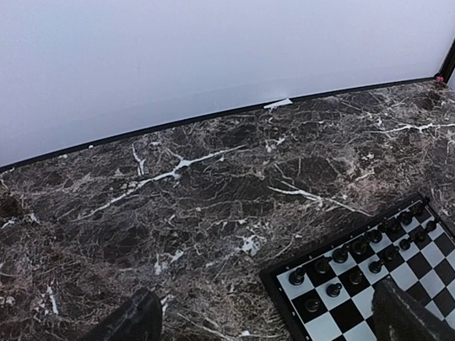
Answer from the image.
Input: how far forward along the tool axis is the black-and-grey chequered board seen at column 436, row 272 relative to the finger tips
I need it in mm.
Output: 161 mm.
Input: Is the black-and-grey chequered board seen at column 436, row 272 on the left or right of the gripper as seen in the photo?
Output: Right.
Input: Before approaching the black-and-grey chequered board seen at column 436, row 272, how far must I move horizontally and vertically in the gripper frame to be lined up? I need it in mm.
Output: 230 mm to the right, 189 mm down.
